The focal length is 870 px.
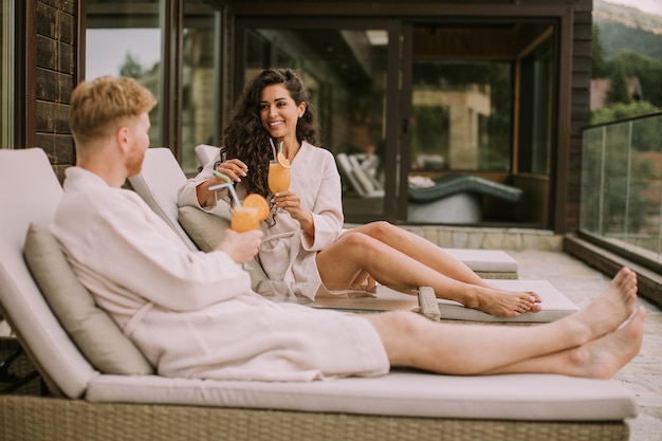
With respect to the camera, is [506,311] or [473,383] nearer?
[473,383]

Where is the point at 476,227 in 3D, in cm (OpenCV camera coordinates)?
(141, 7, 840)

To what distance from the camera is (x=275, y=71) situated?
3594mm

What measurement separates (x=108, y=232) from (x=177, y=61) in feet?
15.5

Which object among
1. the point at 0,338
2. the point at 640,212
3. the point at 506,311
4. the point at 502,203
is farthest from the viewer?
the point at 502,203

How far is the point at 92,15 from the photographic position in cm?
489

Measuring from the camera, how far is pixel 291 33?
8.40 m

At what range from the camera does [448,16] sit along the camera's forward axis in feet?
26.9

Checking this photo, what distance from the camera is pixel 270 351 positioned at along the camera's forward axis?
209 centimetres

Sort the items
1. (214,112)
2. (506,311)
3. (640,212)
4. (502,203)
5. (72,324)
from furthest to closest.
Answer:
(502,203) > (214,112) > (640,212) > (506,311) > (72,324)

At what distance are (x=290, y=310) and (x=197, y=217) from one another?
3.99 ft

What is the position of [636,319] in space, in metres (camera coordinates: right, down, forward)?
(0.83, 0.27, 2.36)

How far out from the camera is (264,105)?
357 centimetres

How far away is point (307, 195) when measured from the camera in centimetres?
359

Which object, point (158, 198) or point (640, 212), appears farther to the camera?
point (640, 212)

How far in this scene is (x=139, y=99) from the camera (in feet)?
6.73

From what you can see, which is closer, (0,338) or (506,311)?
(0,338)

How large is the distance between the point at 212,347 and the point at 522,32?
9.54m

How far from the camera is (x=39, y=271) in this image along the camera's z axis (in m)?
2.01

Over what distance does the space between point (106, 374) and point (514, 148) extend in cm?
1004

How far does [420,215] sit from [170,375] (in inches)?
289

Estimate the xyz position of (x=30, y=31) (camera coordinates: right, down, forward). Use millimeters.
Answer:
(-1396, -878, 4027)

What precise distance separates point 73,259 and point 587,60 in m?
7.13
